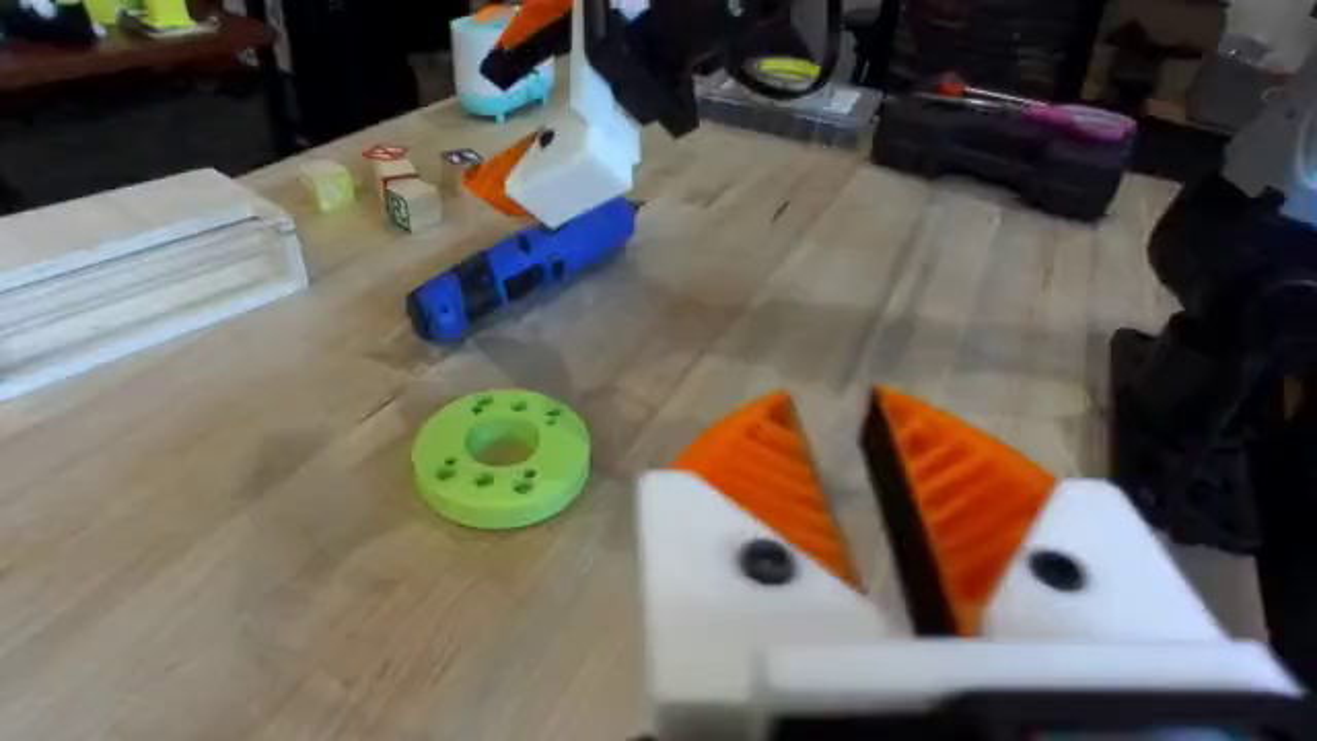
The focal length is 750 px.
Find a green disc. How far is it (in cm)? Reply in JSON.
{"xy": [501, 451], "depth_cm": 39.5}
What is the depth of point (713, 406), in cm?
44.7
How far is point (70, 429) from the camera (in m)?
0.392
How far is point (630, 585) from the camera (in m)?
0.341
